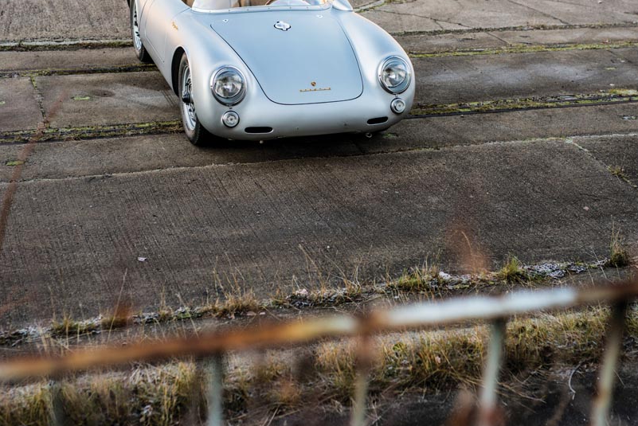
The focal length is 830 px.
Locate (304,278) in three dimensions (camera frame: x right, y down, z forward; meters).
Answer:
(-0.08, 0.36, 4.61)

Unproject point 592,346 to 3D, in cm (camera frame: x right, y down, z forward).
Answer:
(129, 63, 390)

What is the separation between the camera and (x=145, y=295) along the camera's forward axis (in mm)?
4386

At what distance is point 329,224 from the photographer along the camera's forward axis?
17.2ft

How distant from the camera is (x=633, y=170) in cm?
614

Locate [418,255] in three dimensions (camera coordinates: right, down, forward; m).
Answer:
(0.59, 0.25, 4.87)

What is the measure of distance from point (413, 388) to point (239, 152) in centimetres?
324

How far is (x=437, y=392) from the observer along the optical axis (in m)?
3.60

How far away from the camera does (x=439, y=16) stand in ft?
36.6

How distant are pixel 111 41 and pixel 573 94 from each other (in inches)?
204

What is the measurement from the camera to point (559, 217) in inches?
212

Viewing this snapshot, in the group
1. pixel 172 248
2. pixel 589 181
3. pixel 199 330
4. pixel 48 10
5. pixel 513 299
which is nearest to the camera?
pixel 513 299

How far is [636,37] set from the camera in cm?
1015

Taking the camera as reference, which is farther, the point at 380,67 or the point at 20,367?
the point at 380,67

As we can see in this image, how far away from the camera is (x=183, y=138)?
6.70m

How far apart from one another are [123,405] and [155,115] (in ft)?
13.8

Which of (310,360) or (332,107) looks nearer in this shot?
(310,360)

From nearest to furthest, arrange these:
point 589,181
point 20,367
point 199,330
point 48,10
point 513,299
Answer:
point 20,367 < point 513,299 < point 199,330 < point 589,181 < point 48,10

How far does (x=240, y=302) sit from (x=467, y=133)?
10.9 feet

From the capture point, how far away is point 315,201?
5.59 meters

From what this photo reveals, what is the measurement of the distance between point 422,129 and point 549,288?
280cm

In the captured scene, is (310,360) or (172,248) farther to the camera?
(172,248)

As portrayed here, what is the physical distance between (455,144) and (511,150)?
17.8 inches
